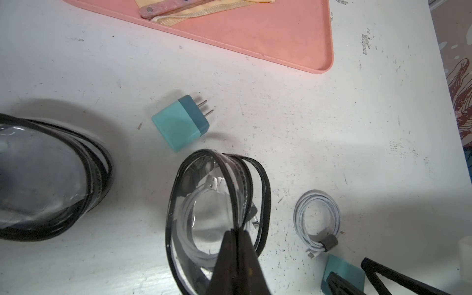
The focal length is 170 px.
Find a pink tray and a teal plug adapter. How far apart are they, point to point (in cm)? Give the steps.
Pink tray: at (281, 32), depth ≈ 26.3 cm
Teal plug adapter: at (181, 122), depth ≈ 16.8 cm
Offset in the image plane ≈ 19.3 cm
Depth offset = 26.3 − 16.8 = 9.5 cm
Distance = √(offset in the image plane² + depth offset²) = √(19.3² + 9.5²) = 21.5 cm
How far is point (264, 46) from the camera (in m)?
0.248
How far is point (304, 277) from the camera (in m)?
0.210
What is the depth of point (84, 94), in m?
0.169
